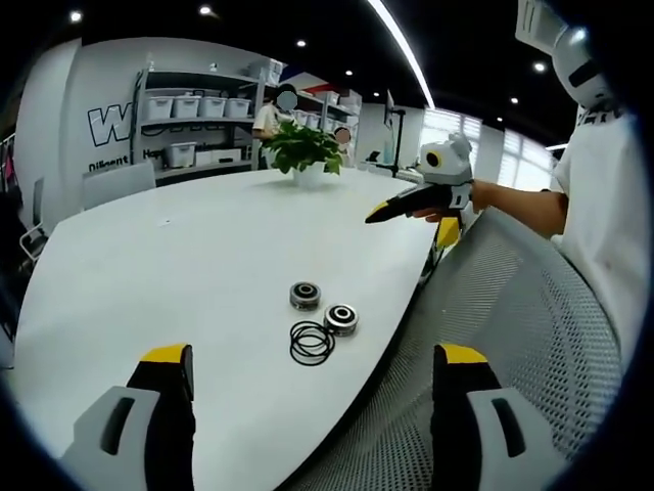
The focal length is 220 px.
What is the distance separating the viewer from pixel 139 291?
24.6 cm

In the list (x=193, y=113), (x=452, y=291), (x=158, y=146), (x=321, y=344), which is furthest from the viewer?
(x=158, y=146)

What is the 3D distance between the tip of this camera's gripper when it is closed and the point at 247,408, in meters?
0.12

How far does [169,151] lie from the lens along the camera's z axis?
1754 mm

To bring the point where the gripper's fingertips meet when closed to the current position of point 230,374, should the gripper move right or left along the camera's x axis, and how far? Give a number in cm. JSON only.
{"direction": "left", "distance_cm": 9.4}

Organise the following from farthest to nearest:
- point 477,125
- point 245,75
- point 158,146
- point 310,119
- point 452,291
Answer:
point 477,125 > point 310,119 > point 245,75 > point 158,146 > point 452,291

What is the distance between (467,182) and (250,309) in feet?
1.20

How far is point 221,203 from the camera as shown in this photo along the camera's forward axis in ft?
2.16

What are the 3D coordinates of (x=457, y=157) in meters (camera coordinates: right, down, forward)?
(0.194, -0.131, 0.244)

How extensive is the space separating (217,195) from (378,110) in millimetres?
5607

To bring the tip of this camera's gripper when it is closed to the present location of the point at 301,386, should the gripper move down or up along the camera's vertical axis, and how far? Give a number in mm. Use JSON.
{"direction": "down", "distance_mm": 75}

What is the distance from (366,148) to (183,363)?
5.85 metres

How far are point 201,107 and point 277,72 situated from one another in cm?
130.4

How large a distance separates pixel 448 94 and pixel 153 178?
5624 millimetres

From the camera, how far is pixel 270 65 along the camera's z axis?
201.1 cm

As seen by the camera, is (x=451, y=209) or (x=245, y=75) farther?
(x=245, y=75)

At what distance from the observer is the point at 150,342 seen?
0.589 feet

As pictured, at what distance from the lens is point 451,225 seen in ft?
0.82

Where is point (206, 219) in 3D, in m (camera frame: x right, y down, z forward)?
(-0.308, -0.079, 0.522)

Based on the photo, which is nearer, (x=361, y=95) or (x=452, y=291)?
(x=452, y=291)

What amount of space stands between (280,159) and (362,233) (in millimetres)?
592

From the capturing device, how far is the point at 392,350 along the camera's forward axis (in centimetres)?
25.6

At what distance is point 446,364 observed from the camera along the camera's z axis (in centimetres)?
7.7

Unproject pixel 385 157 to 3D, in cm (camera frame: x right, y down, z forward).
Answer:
(67.0, -95.4, 204.0)

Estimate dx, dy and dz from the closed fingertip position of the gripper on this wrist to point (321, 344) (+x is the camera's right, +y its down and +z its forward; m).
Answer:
(-0.003, 0.050, 0.114)

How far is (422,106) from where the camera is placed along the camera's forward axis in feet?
14.35

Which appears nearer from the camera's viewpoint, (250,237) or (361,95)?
(250,237)
